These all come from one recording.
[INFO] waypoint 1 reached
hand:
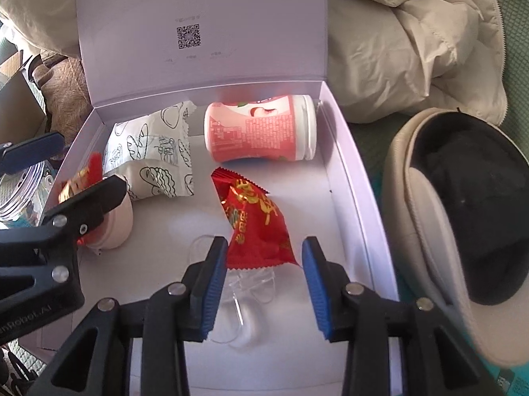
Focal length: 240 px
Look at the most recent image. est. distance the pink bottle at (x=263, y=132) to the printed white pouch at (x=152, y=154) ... 0.08 meters
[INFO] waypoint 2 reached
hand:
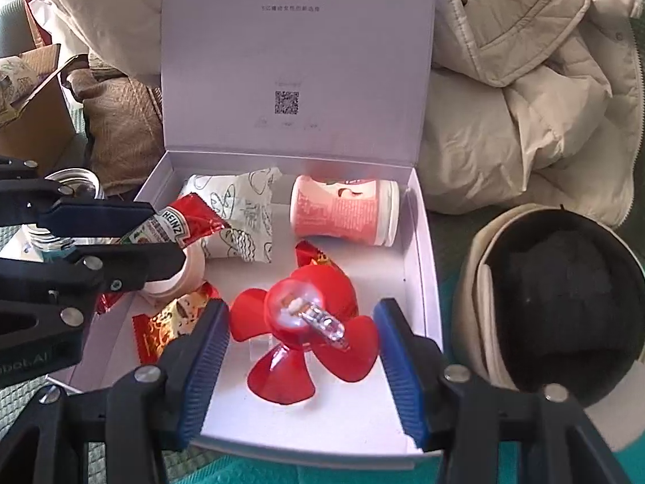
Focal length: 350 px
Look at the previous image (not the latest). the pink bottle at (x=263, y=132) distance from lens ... 0.17 meters
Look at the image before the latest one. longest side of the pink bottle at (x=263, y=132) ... 0.08 meters
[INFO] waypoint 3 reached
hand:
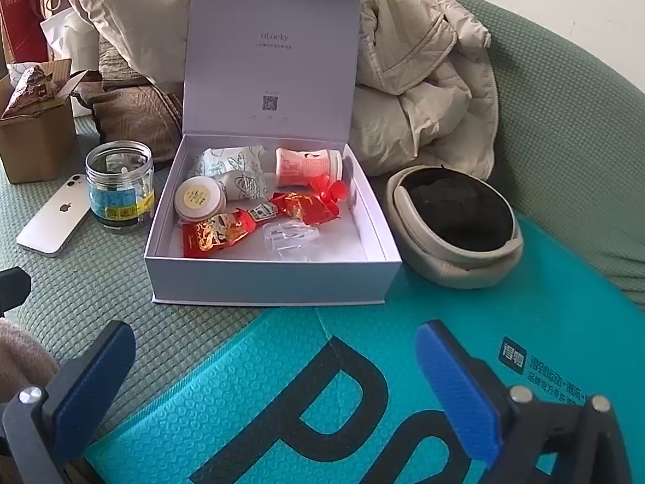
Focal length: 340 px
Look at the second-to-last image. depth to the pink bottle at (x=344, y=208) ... 0.26 meters
